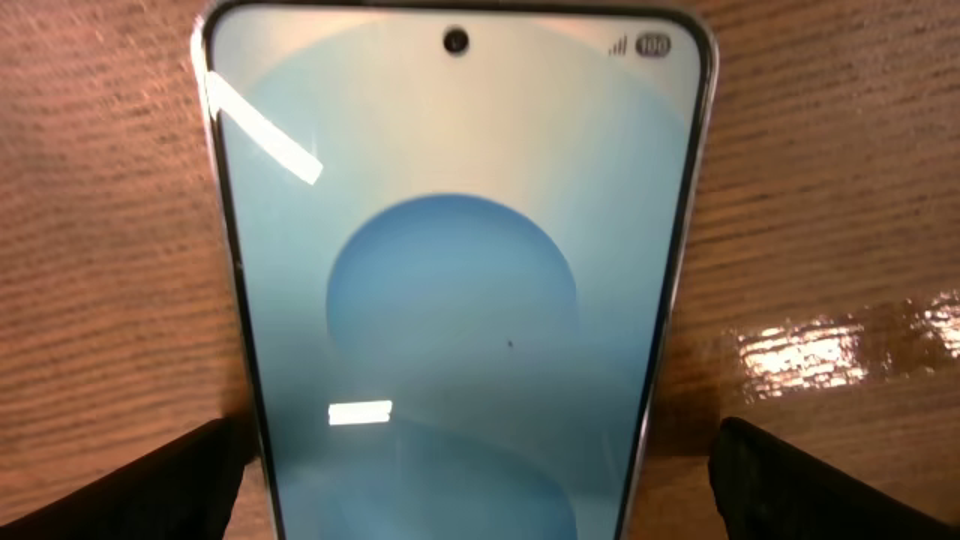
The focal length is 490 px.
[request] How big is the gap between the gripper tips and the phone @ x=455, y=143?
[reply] approximately 57 millimetres
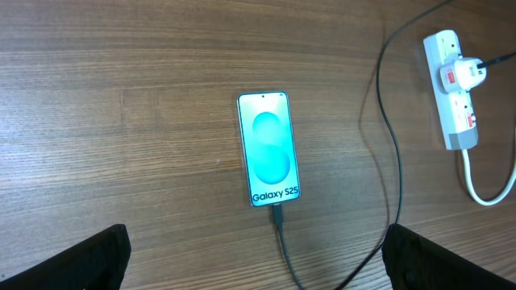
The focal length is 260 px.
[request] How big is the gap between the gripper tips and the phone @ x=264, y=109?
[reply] approximately 259 millimetres
